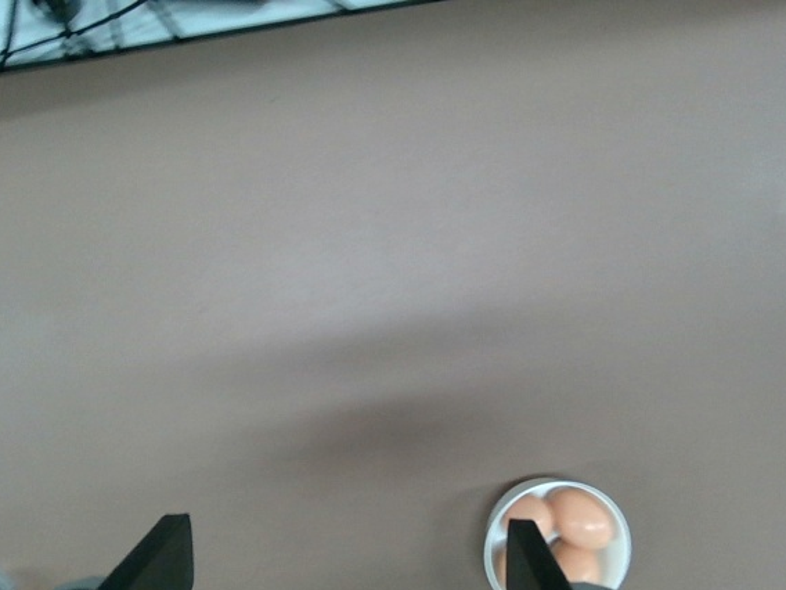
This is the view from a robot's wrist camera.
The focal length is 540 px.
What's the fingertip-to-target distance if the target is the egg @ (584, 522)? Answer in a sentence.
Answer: The egg @ (584, 522) is located 33.6 cm from the end effector's fingertips.
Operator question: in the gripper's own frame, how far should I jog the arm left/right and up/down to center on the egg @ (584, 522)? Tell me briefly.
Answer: Shift 17.4 cm right and 12.6 cm down.
